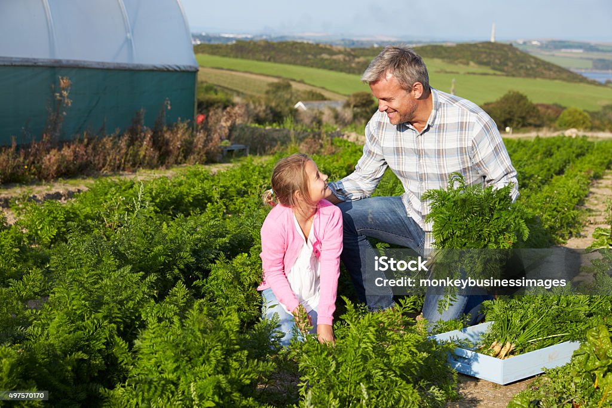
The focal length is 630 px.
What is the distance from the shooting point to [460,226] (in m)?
3.39

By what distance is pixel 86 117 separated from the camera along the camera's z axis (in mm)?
9805

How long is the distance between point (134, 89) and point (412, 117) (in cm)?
769

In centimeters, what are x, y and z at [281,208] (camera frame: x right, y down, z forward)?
(-14, 3, 351)

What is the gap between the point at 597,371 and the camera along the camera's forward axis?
2.97 meters

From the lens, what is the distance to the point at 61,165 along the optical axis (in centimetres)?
812

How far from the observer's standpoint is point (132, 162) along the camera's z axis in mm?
9383

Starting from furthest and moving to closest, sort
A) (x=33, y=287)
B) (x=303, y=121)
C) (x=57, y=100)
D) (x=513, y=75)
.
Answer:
(x=513, y=75), (x=303, y=121), (x=57, y=100), (x=33, y=287)

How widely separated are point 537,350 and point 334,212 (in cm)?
132

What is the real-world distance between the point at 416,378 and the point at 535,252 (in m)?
1.42

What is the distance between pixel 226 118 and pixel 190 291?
911 cm

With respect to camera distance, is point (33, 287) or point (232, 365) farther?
point (33, 287)

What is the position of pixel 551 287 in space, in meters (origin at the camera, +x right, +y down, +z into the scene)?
(1.47, 0.50, 3.75)

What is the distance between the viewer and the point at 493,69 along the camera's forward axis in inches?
2729

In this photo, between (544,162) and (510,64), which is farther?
(510,64)

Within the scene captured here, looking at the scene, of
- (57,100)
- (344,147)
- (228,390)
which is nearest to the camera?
(228,390)

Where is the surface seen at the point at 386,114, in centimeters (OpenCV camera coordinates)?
(53, -58, 412)

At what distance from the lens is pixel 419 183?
4.07 meters

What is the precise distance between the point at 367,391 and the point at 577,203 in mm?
7323

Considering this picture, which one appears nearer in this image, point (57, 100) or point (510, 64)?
point (57, 100)

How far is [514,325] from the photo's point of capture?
3482mm

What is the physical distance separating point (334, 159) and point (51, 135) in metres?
3.96

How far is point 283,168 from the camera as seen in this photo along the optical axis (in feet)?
11.1
